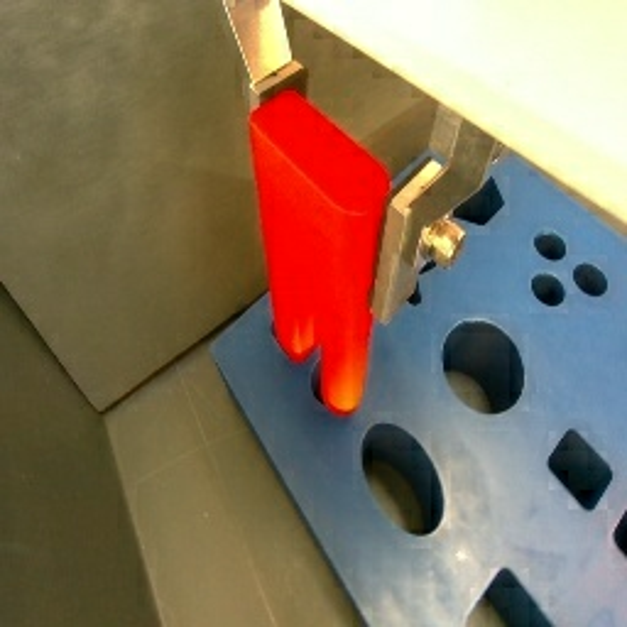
Operator: What's the spatial distance between the surface at 515,571 and the surface at 165,206?
1: 24.8 cm 2: 12.7 cm 3: 6.6 cm 4: 3.4 cm
Robot: 1
Operator: What distance is the surface at 165,206 from the camera at?
1: 25.5 cm 2: 14.5 cm 3: 8.2 cm
Robot: 1
Operator: At what distance from the camera does the surface at 515,571 appear?
1: 16.5 cm 2: 35.8 cm
Robot: 1
Operator: What distance is the surface at 422,214 from the camera at?
1: 7.1 cm 2: 10.7 cm
Robot: 2
Operator: distance from the surface at 135,466 to the surface at 175,62?
1: 73.8 cm 2: 38.1 cm 3: 19.7 cm
Robot: 3
